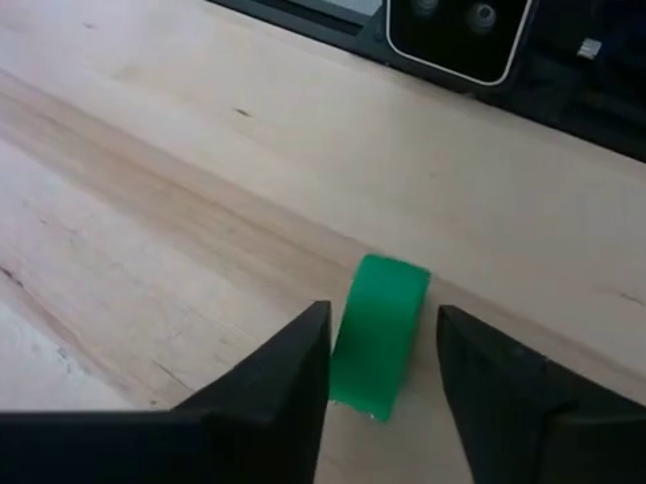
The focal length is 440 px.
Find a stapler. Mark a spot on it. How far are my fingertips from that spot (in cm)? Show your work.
Where the fingertips would meet: pixel (386, 322), depth ≈ 11.0 cm
Stapler: pixel (380, 335), depth ≈ 10.9 cm
Ahead = object depth - fingertip depth = 10.9 - 11.0 = -0.1 cm
Right of the fingertips ≈ -0.1 cm
Down from the fingertips ≈ 0.3 cm
Distance = √(ahead² + right² + down²) = √((-0.1)² + (-0.1)² + 0.3²) = 0.3 cm
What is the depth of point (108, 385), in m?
0.127
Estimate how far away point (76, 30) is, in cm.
19.6
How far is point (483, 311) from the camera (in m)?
0.124
